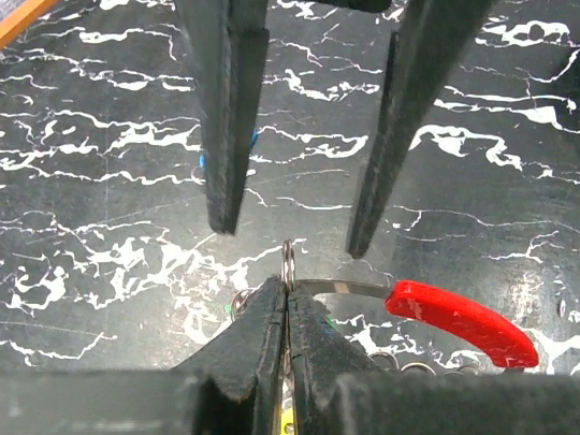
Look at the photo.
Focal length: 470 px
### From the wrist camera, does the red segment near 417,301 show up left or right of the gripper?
right

